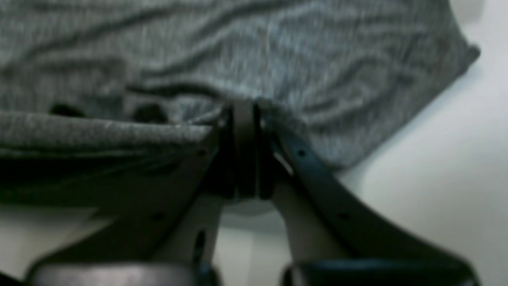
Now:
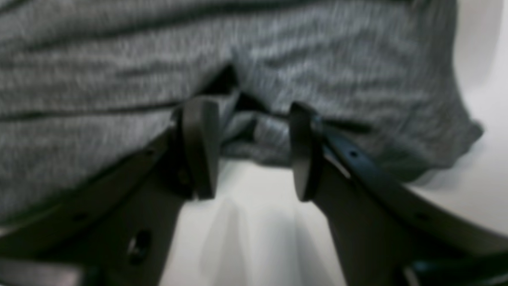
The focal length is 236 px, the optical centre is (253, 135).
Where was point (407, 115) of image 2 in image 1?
[408, 43]
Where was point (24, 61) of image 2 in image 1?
[58, 3]
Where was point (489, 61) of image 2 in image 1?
[484, 1]
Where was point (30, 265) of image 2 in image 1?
on the gripper
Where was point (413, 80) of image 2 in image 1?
[413, 15]
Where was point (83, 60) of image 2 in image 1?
[110, 1]
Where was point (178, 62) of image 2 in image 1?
[197, 2]
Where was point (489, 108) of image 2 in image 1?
[485, 40]
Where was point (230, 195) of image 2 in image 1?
hidden
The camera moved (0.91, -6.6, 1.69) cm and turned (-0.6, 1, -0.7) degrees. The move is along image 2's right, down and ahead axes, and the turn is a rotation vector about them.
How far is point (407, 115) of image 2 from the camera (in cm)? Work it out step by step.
Same point in image 1: (408, 43)
Lens distortion: small
Without the rotation = (408, 43) rotated by (0.6, -1, 0.7) degrees = (404, 43)
Disparity in y = 43 − 115 = -72 px
Pixels from centre = 43 − 135 = -92 px
Depth = (focal length × move down − pixels from centre × move ahead) ÷ disparity = (236 × (-6.6) − (-92) × 1.69) ÷ (-72) = (-1557.6 − (-155.48)) ÷ (-72) = -1402.12 ÷ (-72) = 19.5 cm
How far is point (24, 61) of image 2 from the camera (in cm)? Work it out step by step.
Same point in image 1: (58, 3)
Lens distortion: small
Without the rotation = (58, 3) rotated by (0.6, -1, 0.7) degrees = (51, -5)
Disparity in y = -5 − 61 = -66 px
Pixels from centre = -5 − 135 = -140 px
Depth = (focal length × move down − pixels from centre × move ahead) ÷ disparity = (236 × (-6.6) − (-140) × 1.69) ÷ (-66) = (-1557.6 − (-236.6)) ÷ (-66) = -1321 ÷ (-66) = 20.0 cm
